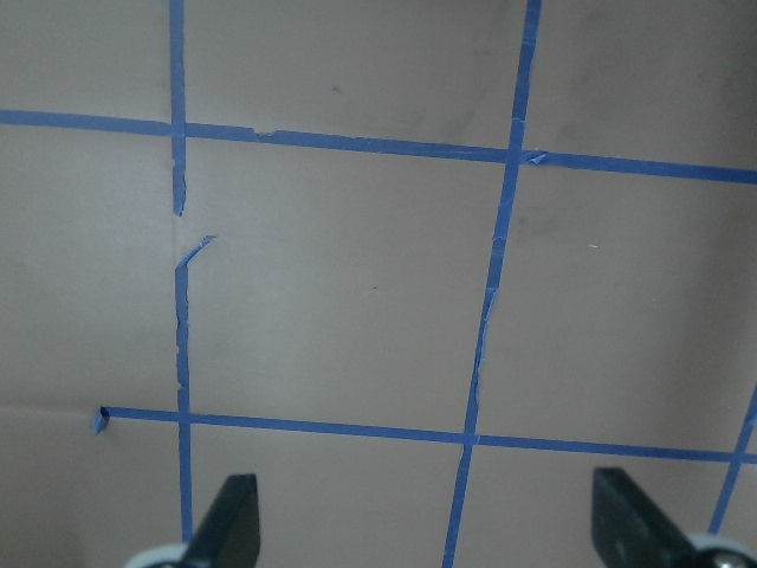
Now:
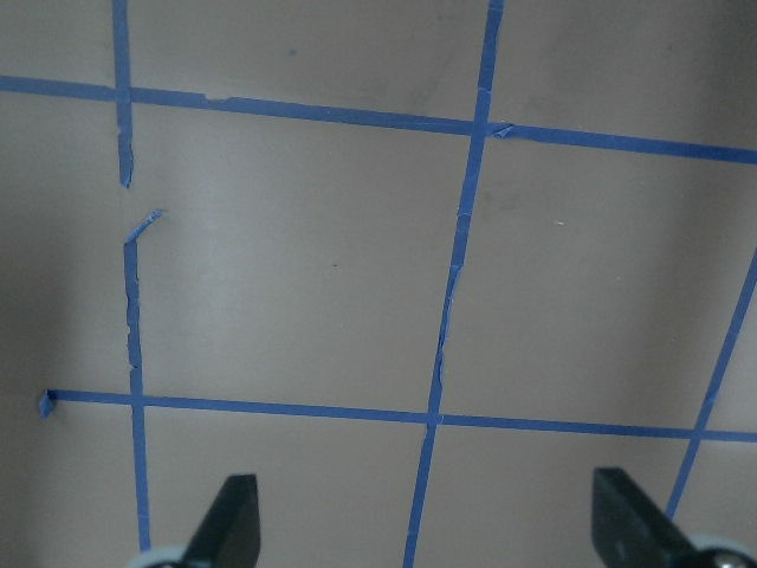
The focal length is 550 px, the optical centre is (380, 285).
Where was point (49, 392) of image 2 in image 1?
[102, 409]
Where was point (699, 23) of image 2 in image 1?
[729, 51]
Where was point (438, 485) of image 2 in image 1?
[474, 506]
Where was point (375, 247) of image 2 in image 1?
[413, 271]
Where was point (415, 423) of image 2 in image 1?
[452, 443]
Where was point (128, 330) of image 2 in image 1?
[177, 350]
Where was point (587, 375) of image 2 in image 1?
[623, 397]
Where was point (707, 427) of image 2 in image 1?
[747, 450]
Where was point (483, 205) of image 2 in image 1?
[518, 229]
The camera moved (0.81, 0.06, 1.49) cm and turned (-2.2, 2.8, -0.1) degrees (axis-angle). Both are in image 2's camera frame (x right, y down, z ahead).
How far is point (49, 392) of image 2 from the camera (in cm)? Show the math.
Same point in image 1: (102, 409)
Lens distortion: small
With the camera's turn undone = (102, 409) rotated by (2.2, -2.8, 0.1) degrees = (70, 389)
Disparity in x = 70 - 49 = 21 px
Pixels from centre = 70 - 380 = -310 px
Depth = (focal length * move right - pixels from centre * move ahead) / disparity = (550 * 0.81 - (-310) * 1.49) / 21 = (445.5 - (-461.9)) / 21 = 907.4 / 21 = 43.2 cm
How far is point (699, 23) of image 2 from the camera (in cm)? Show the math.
Same point in image 1: (729, 51)
Lens distortion: small
With the camera's turn undone = (729, 51) rotated by (2.2, -2.8, 0.1) degrees = (698, 34)
Disparity in y = 34 - 23 = 11 px
Pixels from centre = 34 - 285 = -251 px
Depth = (focal length * move down - pixels from centre * move ahead) / disparity = (550 * 0.06 - (-251) * 1.49) / 11 = (33 - (-373.99)) / 11 = 406.99 / 11 = 37.0 cm
